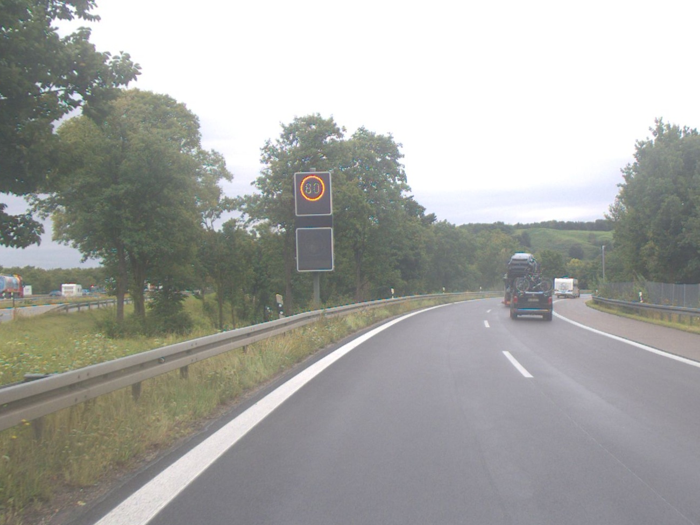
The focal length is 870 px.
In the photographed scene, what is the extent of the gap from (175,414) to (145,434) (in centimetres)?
152

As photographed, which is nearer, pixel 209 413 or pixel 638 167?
pixel 209 413

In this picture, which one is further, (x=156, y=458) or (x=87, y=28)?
(x=87, y=28)

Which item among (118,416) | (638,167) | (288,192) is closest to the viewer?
(118,416)

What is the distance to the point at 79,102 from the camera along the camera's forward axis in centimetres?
1028

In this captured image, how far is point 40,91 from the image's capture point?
9.94 m

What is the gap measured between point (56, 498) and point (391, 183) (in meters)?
59.4

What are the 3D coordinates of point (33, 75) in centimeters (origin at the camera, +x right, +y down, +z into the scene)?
(-351, -198, 999)

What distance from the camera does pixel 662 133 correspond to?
63.3m

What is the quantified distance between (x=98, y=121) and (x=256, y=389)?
439 cm

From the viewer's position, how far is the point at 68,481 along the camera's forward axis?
6524mm

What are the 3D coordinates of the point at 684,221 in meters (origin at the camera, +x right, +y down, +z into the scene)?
(19.22, -2.26, 48.81)

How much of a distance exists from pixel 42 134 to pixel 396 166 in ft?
184

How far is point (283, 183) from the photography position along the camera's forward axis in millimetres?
37505

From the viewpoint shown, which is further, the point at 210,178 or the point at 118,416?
the point at 210,178

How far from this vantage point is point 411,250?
3056 inches

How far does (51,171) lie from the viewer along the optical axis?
36.7ft

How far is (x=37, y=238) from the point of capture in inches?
468

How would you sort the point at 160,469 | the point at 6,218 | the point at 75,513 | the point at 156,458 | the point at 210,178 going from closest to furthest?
1. the point at 75,513
2. the point at 160,469
3. the point at 156,458
4. the point at 6,218
5. the point at 210,178

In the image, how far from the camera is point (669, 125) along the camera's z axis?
6164 cm

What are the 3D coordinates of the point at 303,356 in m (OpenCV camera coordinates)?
(-0.90, 1.74, 16.98)

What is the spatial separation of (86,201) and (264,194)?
7.39 meters

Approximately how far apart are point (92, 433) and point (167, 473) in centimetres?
125
